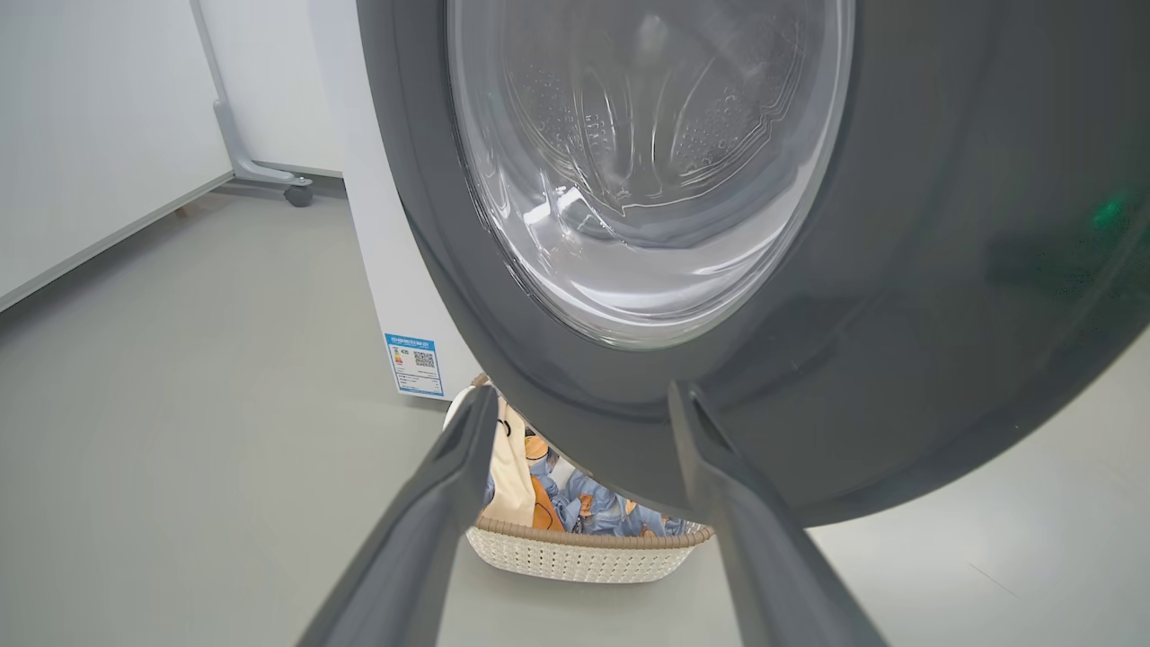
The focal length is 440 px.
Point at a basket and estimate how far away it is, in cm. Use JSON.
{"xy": [528, 551], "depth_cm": 41.5}
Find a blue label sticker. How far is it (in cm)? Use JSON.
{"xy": [413, 351], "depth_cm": 58.2}
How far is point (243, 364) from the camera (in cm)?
67.7
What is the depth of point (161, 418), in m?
0.590
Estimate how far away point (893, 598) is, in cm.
50.2
